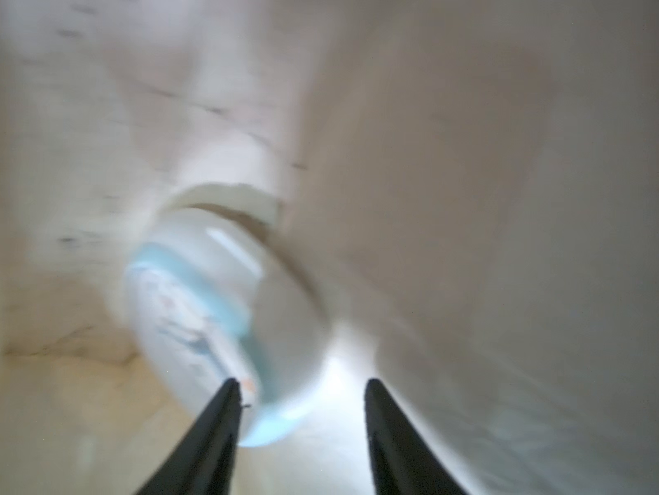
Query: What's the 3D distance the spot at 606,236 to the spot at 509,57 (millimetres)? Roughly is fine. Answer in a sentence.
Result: The real-world distance between the spot at 606,236 and the spot at 509,57 is approximately 41 mm.
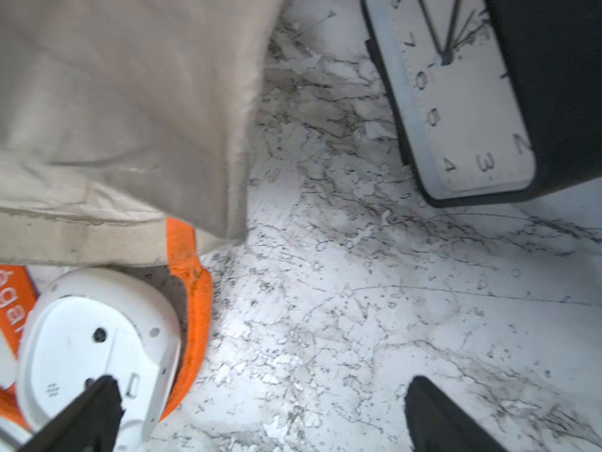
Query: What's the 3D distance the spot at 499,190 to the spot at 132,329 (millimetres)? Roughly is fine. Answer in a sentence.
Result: The real-world distance between the spot at 499,190 and the spot at 132,329 is approximately 203 mm.
